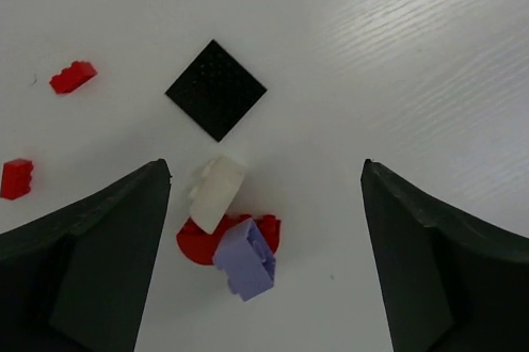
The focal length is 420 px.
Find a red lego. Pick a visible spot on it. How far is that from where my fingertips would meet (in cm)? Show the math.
Where the fingertips would meet: at (263, 171), depth ≈ 14.9 cm
Red lego: at (73, 76), depth ≈ 26.2 cm
Ahead = object depth − fingertip depth = 26.2 − 14.9 = 11.3 cm
Right of the fingertips ≈ -12.5 cm
Down from the fingertips ≈ -4.5 cm
Total distance = √(ahead² + right² + down²) = √(11.3² + (-12.5)² + (-4.5)²) = 17.4 cm
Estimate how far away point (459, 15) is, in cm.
26.2
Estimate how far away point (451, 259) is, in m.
0.073
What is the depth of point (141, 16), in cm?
26.9
